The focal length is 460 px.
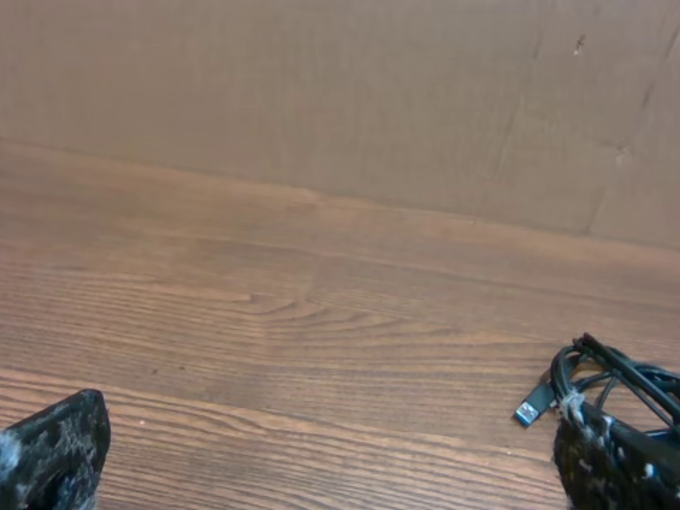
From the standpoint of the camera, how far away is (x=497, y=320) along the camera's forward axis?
0.42 m

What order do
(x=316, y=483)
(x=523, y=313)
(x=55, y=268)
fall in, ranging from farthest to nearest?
(x=523, y=313), (x=55, y=268), (x=316, y=483)

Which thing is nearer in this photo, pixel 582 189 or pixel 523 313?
pixel 523 313

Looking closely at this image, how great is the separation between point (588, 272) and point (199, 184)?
1.569 ft

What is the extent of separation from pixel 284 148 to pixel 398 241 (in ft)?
0.65

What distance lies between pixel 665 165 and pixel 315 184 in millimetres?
442

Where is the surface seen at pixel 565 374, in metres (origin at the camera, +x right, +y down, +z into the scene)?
(0.167, 0.089, 0.339)

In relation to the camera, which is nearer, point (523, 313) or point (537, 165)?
point (523, 313)

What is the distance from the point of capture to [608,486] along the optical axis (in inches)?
3.10

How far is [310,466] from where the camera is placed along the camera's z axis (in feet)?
0.88

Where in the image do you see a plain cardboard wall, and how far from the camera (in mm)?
(308, 98), 562 mm

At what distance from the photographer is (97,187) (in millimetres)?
537

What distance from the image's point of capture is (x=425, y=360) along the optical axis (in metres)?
0.36

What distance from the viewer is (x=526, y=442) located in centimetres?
30.5

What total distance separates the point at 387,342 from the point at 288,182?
315 mm

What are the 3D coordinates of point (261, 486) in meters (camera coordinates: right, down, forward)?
(-0.044, 0.129, 0.254)

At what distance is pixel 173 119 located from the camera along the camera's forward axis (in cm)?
58.6

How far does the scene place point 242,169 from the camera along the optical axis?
61.2 centimetres
